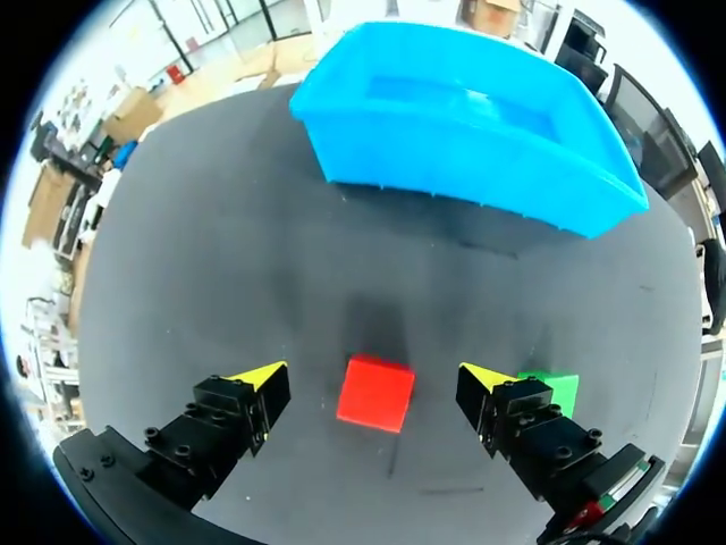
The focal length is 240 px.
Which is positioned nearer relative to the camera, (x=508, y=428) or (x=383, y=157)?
(x=508, y=428)

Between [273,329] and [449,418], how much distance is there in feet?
0.385

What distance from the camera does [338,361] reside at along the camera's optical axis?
129 mm

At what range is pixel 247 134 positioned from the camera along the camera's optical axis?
0.180m

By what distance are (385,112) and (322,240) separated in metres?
0.085

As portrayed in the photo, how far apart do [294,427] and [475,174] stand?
0.600 feet

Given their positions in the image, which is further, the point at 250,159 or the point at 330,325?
the point at 250,159

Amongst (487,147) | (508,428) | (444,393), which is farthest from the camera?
(444,393)

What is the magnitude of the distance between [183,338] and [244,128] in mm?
203

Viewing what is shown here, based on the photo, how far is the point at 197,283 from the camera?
0.473ft

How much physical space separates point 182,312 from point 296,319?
3.89 inches

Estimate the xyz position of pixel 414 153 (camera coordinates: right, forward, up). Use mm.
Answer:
(22, 115, 66)

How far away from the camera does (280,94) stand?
19.4 cm

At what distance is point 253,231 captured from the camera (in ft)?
0.496

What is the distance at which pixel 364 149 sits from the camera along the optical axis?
11.9 centimetres

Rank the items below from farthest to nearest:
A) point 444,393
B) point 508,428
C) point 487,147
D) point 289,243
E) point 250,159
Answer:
point 250,159 → point 289,243 → point 444,393 → point 487,147 → point 508,428

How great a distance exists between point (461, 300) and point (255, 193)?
0.533 feet

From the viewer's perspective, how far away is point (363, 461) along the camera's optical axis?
0.368 ft

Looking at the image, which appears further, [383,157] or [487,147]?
[383,157]

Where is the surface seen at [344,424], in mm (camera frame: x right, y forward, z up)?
(-17, 119, -84)

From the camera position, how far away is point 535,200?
122 mm

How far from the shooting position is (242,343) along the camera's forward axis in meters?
0.133

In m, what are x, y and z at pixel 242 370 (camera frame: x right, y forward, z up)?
(-0.084, 0.128, -0.059)
